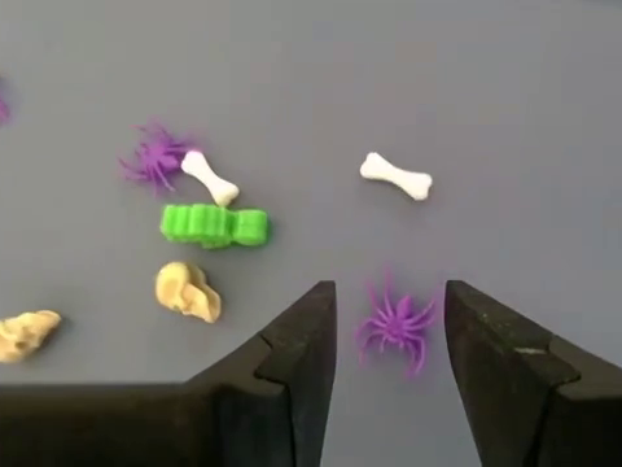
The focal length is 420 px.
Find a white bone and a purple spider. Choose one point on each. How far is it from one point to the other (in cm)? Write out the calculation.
White bone: at (377, 169), depth ≈ 14.6 cm
Purple spider: at (162, 149), depth ≈ 16.0 cm
Offset across the image ≈ 8.2 cm
Depth offset = 16.0 - 14.6 = 1.4 cm
Total distance = sqrt(offset across the image^2 + depth offset^2) = sqrt(8.2^2 + 1.4^2) = 8.3 cm
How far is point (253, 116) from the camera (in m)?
0.160
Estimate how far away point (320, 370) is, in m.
0.078
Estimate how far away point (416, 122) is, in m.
0.151
